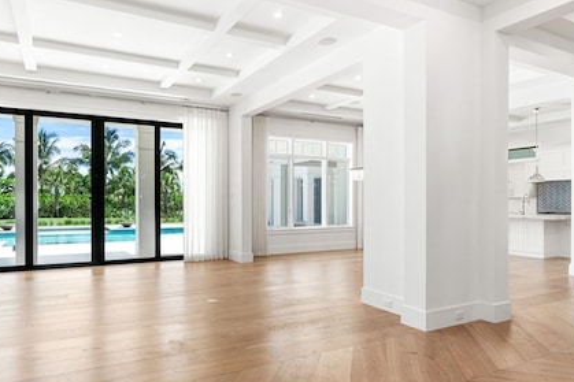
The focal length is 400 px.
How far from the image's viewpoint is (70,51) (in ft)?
16.1

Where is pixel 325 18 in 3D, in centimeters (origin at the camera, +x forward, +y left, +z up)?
(428, -37, 178)

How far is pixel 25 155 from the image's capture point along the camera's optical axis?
611cm

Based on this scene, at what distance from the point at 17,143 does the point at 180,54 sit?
3158mm

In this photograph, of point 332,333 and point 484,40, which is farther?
point 484,40

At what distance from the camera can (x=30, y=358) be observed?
265 centimetres

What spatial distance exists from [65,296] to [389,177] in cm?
389

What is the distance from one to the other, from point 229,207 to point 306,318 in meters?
4.26

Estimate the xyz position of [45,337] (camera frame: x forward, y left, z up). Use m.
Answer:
(3.06, 1.98, -1.20)

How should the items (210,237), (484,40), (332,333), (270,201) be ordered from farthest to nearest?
(270,201) → (210,237) → (484,40) → (332,333)

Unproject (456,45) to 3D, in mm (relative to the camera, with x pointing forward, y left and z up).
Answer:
(3896, -1518, 1315)

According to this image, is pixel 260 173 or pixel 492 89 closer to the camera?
pixel 492 89

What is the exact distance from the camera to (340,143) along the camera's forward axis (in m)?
9.64

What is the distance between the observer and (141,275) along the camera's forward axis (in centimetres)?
580

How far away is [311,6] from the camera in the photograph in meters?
3.44

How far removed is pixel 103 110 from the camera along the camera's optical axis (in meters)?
6.68

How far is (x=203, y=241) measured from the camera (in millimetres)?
7469

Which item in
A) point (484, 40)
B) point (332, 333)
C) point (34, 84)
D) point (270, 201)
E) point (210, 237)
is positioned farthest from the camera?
point (270, 201)

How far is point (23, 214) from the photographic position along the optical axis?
6.04 meters

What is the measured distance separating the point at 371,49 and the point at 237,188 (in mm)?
3921

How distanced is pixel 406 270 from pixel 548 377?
4.31 feet

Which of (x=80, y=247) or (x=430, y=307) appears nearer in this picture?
(x=430, y=307)

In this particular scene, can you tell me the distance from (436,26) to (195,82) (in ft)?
13.6
